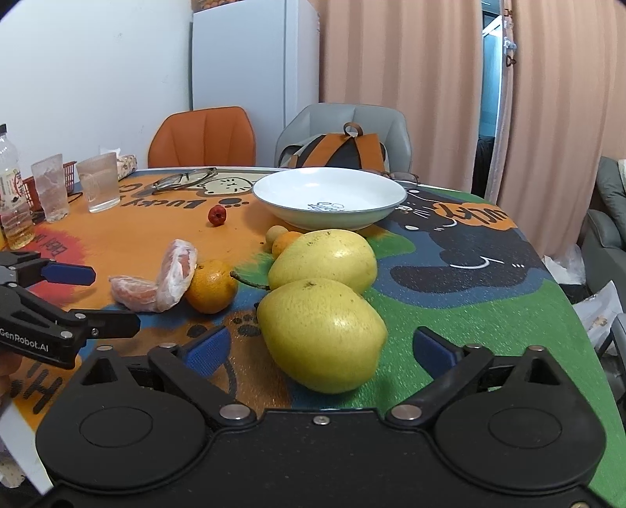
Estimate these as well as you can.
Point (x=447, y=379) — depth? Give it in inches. 2.7 in
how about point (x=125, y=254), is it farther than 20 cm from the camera Yes
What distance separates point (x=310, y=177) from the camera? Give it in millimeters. 451 mm
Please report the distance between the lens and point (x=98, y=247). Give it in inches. 12.0 in
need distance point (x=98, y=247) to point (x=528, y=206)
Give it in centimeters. 191.6 cm
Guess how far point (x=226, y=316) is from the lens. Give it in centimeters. 21.4 cm
